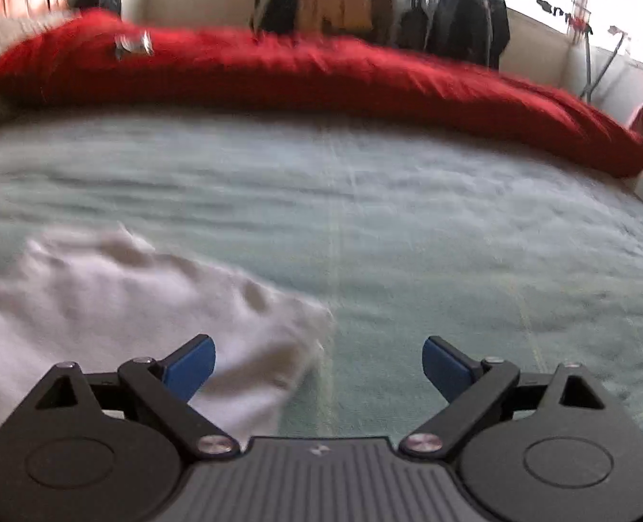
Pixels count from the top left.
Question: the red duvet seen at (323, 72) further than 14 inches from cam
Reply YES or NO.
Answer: YES

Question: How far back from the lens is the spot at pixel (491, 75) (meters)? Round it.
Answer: 0.83 meters.

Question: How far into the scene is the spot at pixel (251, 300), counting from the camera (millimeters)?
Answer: The depth is 179 millimeters.

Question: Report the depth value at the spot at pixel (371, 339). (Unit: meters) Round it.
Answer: That's 0.21 meters.

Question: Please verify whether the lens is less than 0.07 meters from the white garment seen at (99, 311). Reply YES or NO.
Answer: NO

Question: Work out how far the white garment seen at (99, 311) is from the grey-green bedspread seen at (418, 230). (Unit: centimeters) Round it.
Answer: Close to 27 centimeters.

